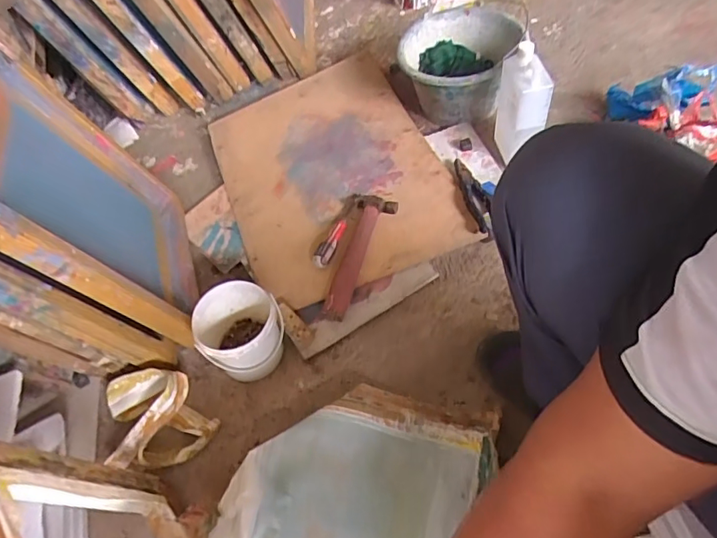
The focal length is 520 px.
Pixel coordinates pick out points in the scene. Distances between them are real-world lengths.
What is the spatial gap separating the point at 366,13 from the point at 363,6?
0.025m

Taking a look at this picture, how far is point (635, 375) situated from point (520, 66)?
27.49 inches

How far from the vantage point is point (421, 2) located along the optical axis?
4.222ft

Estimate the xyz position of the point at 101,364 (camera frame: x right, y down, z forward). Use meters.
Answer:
(-0.397, 0.147, 0.796)

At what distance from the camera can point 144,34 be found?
1.012 metres

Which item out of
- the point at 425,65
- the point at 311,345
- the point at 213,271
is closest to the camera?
the point at 311,345

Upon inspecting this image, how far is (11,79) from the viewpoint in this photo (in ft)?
2.335

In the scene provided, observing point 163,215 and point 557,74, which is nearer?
point 163,215

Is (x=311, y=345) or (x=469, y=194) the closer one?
(x=311, y=345)

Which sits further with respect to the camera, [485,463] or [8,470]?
[485,463]

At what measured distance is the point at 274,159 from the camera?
1.051 meters

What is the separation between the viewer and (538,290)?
39.8 centimetres

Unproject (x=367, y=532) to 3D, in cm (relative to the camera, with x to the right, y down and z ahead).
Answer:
(1.2, 34.9, 69.6)

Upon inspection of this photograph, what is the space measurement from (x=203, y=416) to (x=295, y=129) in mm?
621

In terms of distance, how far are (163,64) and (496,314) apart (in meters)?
0.837

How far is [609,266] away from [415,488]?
0.479 meters

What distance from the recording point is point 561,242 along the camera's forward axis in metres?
0.364

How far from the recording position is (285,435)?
28.70 inches

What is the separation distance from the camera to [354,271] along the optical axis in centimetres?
88.8

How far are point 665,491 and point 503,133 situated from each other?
79.2cm

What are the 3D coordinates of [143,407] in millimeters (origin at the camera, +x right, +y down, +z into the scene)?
(-333, 213, 799)

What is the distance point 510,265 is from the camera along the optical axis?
420mm

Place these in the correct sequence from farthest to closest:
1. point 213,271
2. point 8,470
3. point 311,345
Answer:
point 213,271 > point 311,345 > point 8,470
